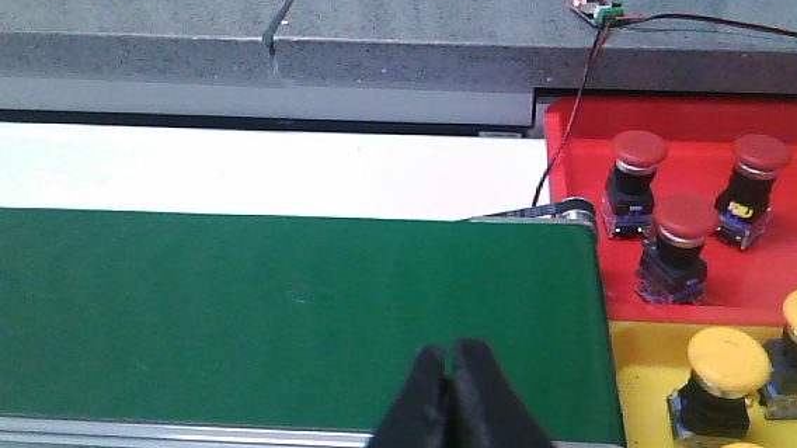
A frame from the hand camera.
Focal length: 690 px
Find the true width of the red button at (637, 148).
3.5 cm
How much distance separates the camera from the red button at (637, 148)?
47.1 cm
